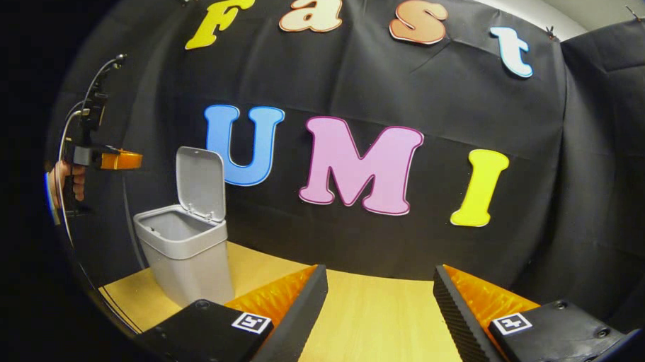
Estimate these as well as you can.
point 371,295 depth from viewpoint = 723 millimetres.
depth to point 270,257 = 960 millimetres.
depth reading for point 481,249 = 693 millimetres.
point 365,86 distance from lens = 676 millimetres.
distance camera to point 519,278 = 663 millimetres.
point 448,158 distance from viewpoint = 653 millimetres.
distance camera to point 280,94 = 750 millimetres.
